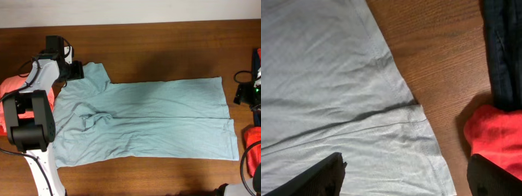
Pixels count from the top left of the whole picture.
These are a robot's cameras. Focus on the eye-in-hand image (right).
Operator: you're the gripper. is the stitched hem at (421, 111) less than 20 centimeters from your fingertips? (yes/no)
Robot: Yes
